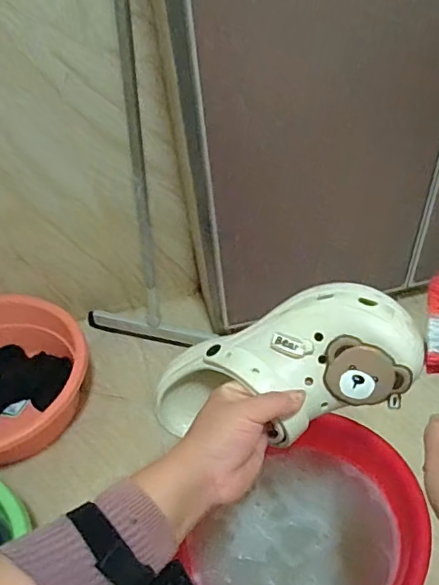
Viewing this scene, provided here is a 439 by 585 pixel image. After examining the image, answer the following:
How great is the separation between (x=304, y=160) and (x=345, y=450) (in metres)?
0.483

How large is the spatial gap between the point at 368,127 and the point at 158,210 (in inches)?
16.16

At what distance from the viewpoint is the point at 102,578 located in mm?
320

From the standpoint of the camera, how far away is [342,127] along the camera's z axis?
884mm

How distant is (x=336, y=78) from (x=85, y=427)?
0.724 m

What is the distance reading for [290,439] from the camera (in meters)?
0.436

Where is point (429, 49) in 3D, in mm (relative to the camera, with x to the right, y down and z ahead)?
(301, -323, 783)

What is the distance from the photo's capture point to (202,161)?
0.804 metres

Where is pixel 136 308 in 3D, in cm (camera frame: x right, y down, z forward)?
(-16.3, 5.2, 116.3)

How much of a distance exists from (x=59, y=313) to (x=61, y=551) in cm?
67.0

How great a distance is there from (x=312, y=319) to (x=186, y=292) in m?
0.720

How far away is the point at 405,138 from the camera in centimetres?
84.5

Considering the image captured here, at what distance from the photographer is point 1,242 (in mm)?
1076

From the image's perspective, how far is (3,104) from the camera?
35.84 inches

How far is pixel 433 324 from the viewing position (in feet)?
1.399

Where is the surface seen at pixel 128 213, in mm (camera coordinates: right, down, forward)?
(-152, -124, 1039)

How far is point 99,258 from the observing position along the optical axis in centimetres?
110.2
